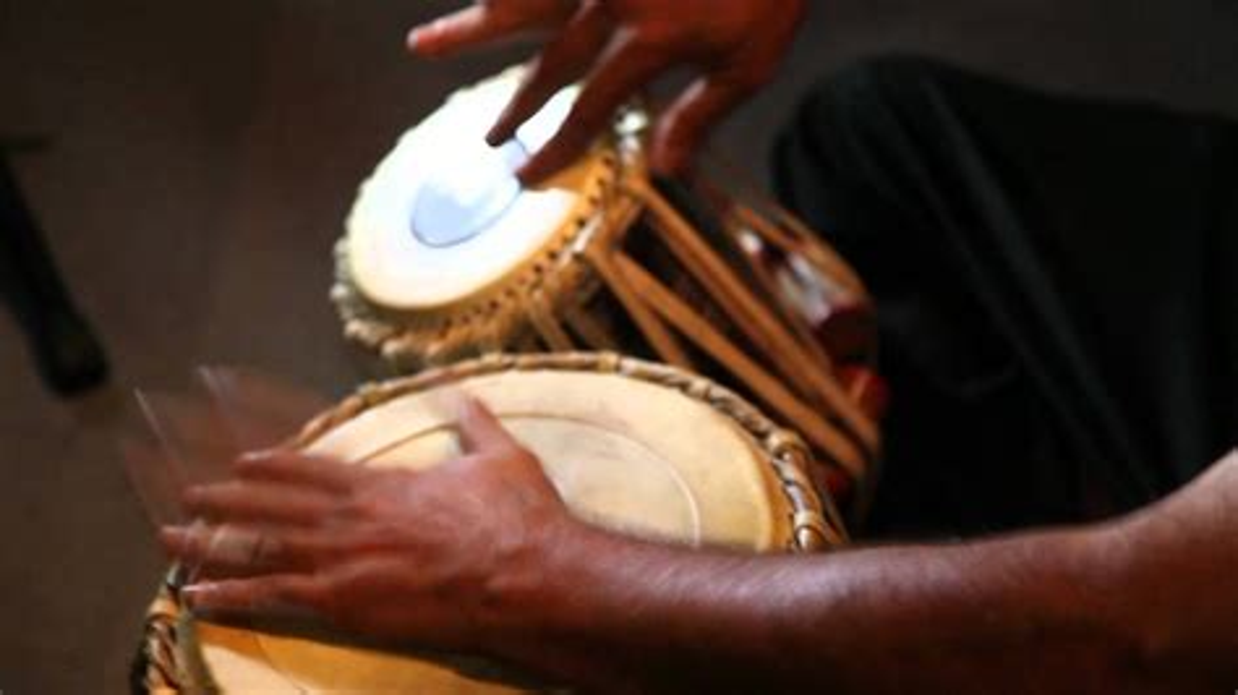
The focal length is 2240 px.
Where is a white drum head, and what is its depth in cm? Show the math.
Location: (458, 205)
Edge pixels: (364, 293), (573, 92)
Size in the image = √((573 − 364)² + (293 − 92)²) = 290 px
Actual size ≈ 12.0 cm
Depth = focal length × actual size / size in the image = 2240 × 12.0 / 290 = 92.7 cm
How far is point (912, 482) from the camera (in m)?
1.003
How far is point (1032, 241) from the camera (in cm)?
98.7
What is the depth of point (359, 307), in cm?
94.1
